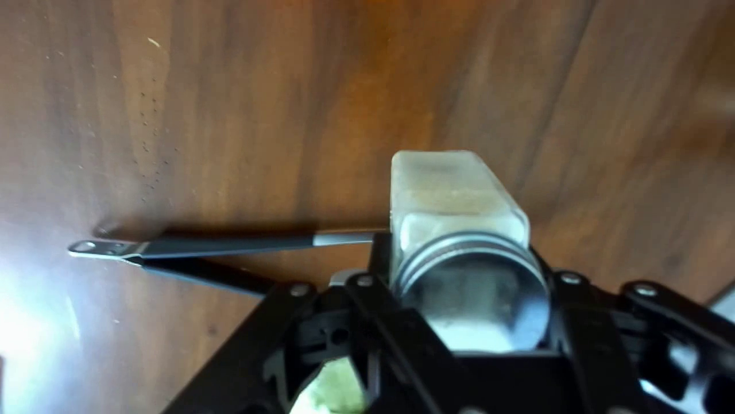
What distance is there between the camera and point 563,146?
0.939ft

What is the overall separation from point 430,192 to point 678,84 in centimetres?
22.2

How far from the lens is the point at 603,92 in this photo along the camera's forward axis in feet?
0.890

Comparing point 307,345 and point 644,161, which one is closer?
point 307,345

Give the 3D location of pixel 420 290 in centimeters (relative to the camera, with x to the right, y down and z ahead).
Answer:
(1.5, 2.5, 12.8)

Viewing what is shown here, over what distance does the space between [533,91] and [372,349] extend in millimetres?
224

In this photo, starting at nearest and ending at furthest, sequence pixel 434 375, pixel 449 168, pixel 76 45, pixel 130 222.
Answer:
pixel 434 375, pixel 449 168, pixel 76 45, pixel 130 222

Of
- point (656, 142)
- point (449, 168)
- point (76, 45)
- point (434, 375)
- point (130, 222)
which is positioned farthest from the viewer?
point (130, 222)

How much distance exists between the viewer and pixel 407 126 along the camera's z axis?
279 millimetres

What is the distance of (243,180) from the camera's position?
294 mm

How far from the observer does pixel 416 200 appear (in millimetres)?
149

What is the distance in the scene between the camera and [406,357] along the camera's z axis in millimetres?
86

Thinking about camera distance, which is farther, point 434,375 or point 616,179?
point 616,179

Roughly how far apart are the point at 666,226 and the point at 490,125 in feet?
0.531

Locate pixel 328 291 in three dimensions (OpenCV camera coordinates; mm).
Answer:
(-12, 25, 126)

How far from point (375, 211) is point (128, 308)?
218 millimetres

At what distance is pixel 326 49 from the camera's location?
258mm

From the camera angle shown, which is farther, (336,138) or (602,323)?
(336,138)

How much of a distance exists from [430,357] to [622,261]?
305mm

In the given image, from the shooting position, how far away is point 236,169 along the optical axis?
29.1 centimetres

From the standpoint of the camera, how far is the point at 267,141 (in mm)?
282

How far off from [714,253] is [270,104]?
35.1 centimetres

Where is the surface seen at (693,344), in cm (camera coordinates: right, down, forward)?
(7.7, 3.2, 10.0)
